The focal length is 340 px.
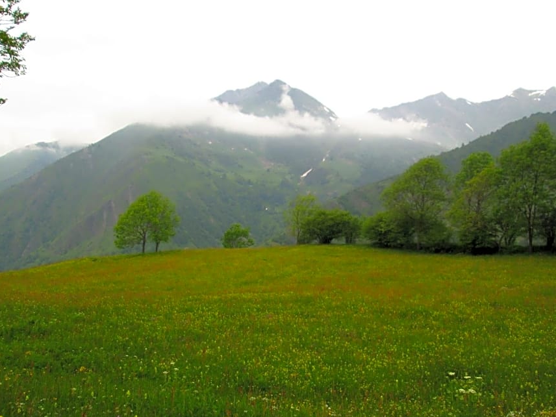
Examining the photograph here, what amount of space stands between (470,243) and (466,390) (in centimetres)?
5351

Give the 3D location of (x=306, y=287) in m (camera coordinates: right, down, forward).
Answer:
(2.53, 6.87, 29.89)

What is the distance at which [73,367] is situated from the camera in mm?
11366

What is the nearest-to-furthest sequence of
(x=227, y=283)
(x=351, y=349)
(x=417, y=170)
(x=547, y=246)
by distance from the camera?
(x=351, y=349) → (x=227, y=283) → (x=547, y=246) → (x=417, y=170)

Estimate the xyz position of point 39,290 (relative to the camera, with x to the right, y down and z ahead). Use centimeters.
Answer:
(-2015, 693, 2932)

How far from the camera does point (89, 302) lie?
22676mm

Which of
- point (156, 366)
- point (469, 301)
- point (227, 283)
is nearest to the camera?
point (156, 366)

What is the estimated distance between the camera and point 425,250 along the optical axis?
2548 inches

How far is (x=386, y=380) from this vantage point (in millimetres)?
10650

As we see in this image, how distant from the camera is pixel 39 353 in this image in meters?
12.5

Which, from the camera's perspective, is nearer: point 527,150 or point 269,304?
point 269,304

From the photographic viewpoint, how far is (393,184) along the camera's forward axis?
2745 inches

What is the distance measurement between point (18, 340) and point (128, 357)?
5.57 meters

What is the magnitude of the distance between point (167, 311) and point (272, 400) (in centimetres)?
1307

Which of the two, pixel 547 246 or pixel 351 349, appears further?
pixel 547 246

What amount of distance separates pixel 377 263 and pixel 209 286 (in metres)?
24.7

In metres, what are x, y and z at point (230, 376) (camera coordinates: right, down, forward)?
(-1.44, 5.15, 10.63)

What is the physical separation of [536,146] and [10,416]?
63520mm

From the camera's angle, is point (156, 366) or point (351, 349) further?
point (351, 349)

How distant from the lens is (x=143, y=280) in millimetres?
35722

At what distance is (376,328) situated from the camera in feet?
55.0

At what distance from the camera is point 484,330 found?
16.2 metres

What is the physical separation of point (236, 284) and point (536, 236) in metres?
47.5
